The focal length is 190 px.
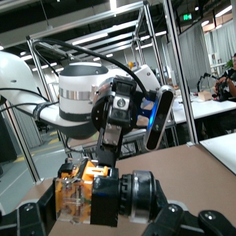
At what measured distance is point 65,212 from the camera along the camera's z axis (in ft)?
0.409

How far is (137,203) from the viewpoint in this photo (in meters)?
0.121

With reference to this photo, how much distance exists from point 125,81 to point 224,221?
0.614 feet

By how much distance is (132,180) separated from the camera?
131 millimetres

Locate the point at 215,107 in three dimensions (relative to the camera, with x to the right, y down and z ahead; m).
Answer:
(1.105, -0.115, 2.140)

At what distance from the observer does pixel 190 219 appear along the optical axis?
0.109 meters

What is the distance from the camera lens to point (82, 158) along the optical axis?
0.473 ft

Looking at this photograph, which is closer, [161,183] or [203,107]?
[161,183]

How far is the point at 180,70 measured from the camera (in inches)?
48.10

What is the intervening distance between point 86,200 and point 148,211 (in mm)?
41

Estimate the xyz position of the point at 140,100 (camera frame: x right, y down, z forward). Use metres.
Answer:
(0.032, -0.024, 0.269)

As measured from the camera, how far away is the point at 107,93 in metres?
0.251

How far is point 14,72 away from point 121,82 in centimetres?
35.2

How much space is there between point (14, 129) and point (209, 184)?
1196 millimetres

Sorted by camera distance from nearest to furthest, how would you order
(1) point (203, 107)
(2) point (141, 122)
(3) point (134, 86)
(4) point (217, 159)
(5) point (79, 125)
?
1. (3) point (134, 86)
2. (2) point (141, 122)
3. (5) point (79, 125)
4. (4) point (217, 159)
5. (1) point (203, 107)

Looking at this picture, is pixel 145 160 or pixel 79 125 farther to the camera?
pixel 145 160

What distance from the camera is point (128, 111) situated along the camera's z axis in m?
0.229
